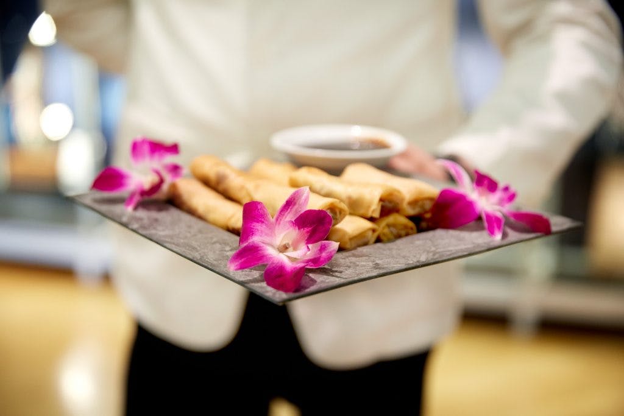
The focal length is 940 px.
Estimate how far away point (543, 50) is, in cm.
80.7
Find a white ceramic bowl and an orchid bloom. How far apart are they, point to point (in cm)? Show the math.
White ceramic bowl: pixel (338, 145), depth ≈ 69.6 cm
Orchid bloom: pixel (481, 204), depth ≈ 65.3 cm
Offset in the image plane ≈ 10.7 cm
Depth offset = 69.6 - 65.3 = 4.3 cm
Total distance = √(offset in the image plane² + depth offset²) = √(10.7² + 4.3²) = 11.5 cm
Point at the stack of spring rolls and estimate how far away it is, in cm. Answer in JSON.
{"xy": [339, 196], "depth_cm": 64.6}
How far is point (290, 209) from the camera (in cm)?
58.7
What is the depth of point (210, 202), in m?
0.67
